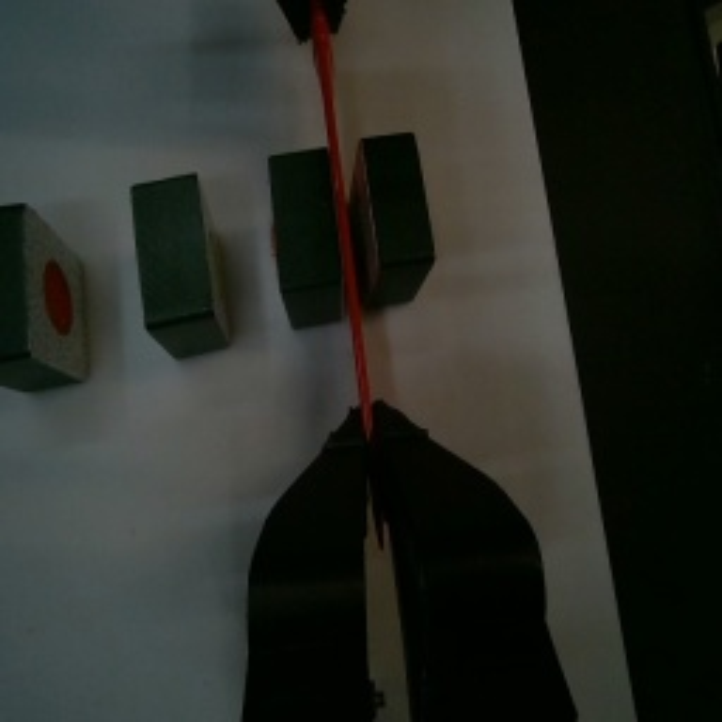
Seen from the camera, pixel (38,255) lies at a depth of 0.126 m.
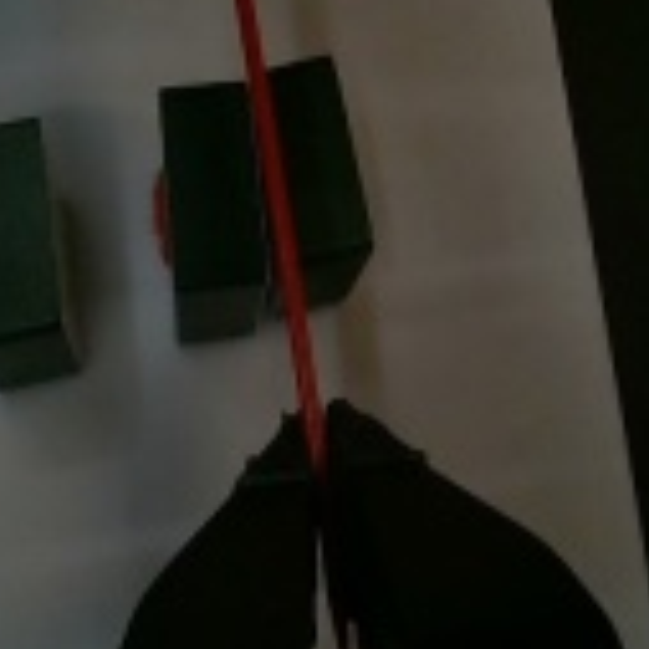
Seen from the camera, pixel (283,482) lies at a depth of 0.108 m.
